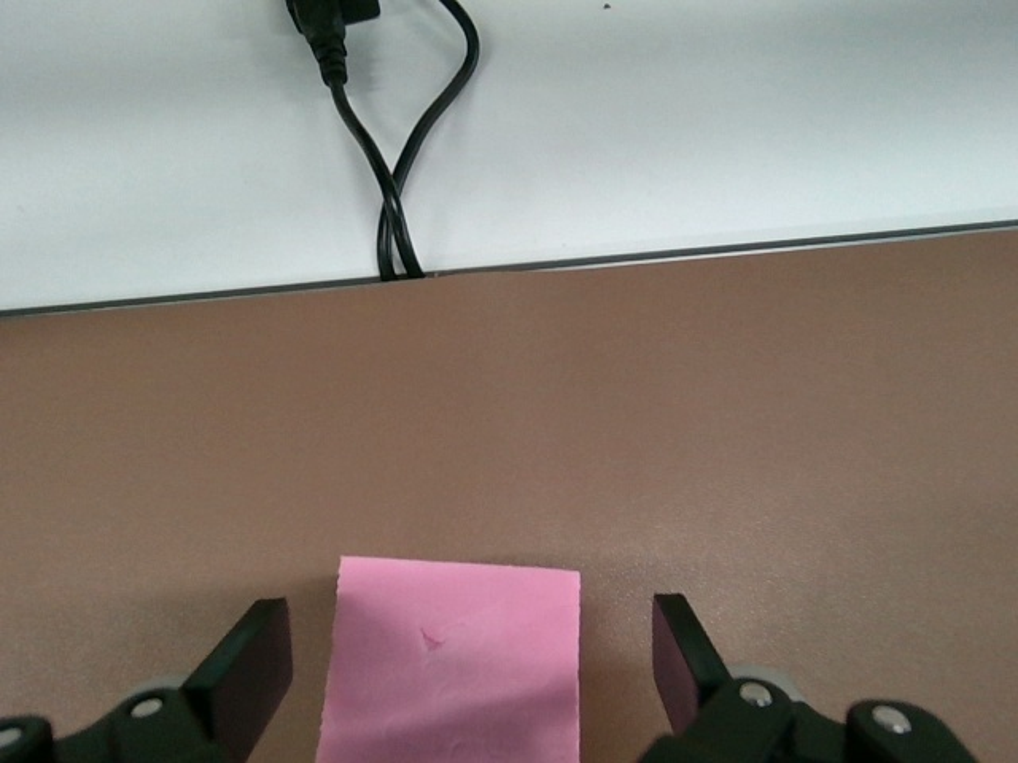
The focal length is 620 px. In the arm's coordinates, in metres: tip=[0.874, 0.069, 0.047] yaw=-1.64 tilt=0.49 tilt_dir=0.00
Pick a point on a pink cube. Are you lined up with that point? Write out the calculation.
Pink cube: pixel (452, 666)
Spot straight below the gripper: (472, 607)
Gap right in the image ≈ -0.004 m
Gap up in the image ≈ -0.014 m
Image right, in the arm's axes = (cos(yaw), sin(yaw)) = (cos(-1.64), sin(-1.64)) = (-0.069, -0.998)
Image up, in the arm's axes = (-sin(yaw), cos(yaw)) = (0.998, -0.069)
Move = gap right · image right + gap up · image up = -0.004 · (-0.069, -0.998) + (-0.014) · (0.998, -0.069) = (-0.014, 0.005) m
Target = tip + move = (0.874, 0.069) + (-0.014, 0.005) = (0.860, 0.074) m
Distance to move = √((-0.014)² + 0.005²) = 0.015 m
Lined up (within 0.02 m)? 0.015 < 0.02, so yes
